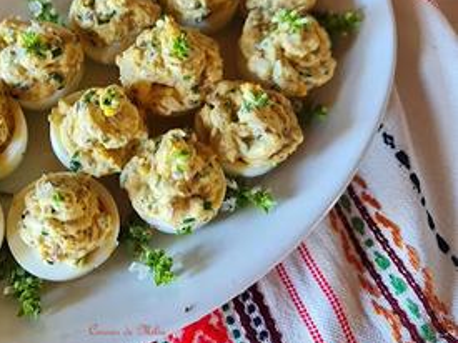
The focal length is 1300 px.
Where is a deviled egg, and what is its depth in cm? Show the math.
Location: (62, 225)
Edges: (10, 250), (114, 202)
Span in the image = √((114 - 10)² + (250 - 202)²) = 115 px
True span ≈ 4.8 cm
Distance from the camera = focal length · true span / span in the image = 1300 · 4.8 / 115 = 54.3 cm
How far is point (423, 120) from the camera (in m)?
0.604
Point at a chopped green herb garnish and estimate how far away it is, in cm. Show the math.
Location: (149, 253)
Edges: (129, 223), (170, 282)
Span in the image = √((170 - 129)² + (282 - 223)²) = 72 px
True span ≈ 3.1 cm
Distance from the camera = focal length · true span / span in the image = 1300 · 3.1 / 72 = 56.0 cm
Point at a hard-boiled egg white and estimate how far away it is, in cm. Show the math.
Location: (60, 268)
Edges: (10, 247), (119, 228)
Span in the image = √((119 - 10)² + (247 - 228)²) = 111 px
True span ≈ 4.7 cm
Distance from the camera = focal length · true span / span in the image = 1300 · 4.7 / 111 = 55.0 cm
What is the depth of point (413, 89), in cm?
60.9
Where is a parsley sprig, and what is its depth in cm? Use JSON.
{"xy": [17, 283], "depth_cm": 55.4}
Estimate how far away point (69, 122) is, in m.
0.568
